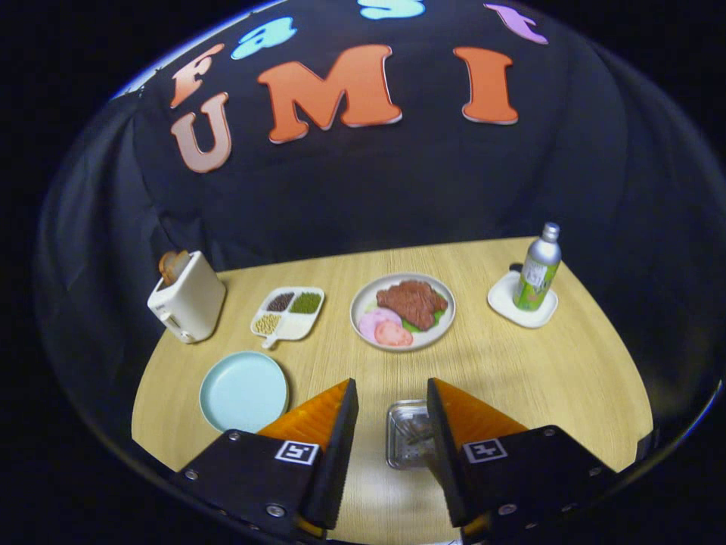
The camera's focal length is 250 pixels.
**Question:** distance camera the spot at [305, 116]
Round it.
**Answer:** 50 cm.

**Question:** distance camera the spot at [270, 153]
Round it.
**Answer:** 59 cm.

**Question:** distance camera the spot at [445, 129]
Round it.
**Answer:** 47 cm.

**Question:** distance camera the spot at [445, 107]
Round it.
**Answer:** 43 cm.

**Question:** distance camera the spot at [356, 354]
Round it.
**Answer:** 42 cm.

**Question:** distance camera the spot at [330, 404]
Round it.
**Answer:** 11 cm.

